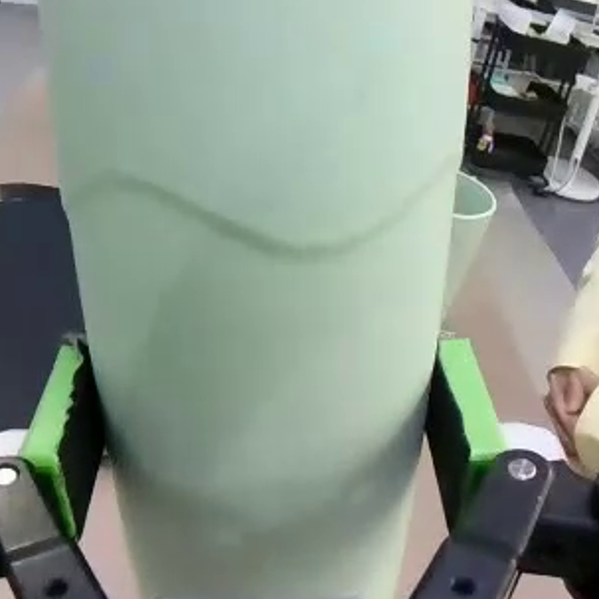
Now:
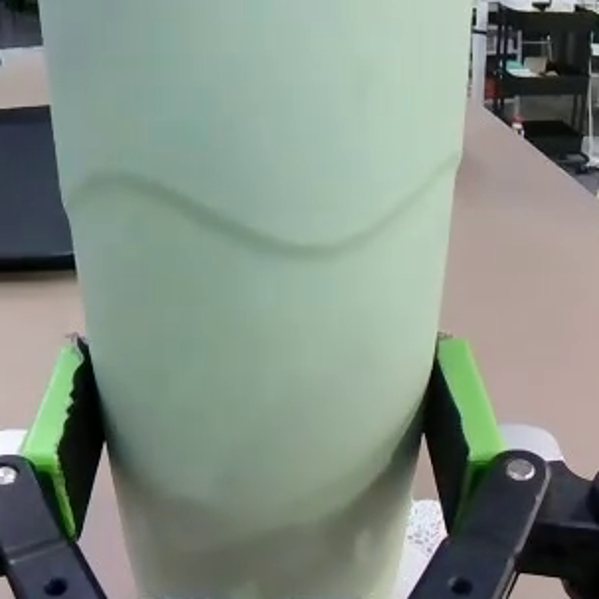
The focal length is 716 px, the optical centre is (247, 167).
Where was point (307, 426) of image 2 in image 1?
moved
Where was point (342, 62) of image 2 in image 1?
moved
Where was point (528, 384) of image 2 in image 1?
out of view
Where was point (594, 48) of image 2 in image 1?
[578, 79]
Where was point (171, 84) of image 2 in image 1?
moved
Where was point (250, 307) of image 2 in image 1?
moved
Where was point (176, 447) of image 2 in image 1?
moved
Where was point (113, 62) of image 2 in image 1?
moved
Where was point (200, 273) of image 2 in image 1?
moved
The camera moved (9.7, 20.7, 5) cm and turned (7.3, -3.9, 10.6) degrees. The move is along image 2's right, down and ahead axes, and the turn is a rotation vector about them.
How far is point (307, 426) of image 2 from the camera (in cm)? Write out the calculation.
Match in image 1: it moved, so can't triangulate
Estimated depth: about 10.8 cm
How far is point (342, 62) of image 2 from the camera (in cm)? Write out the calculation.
Match in image 1: it moved, so can't triangulate
Estimated depth: about 9.1 cm
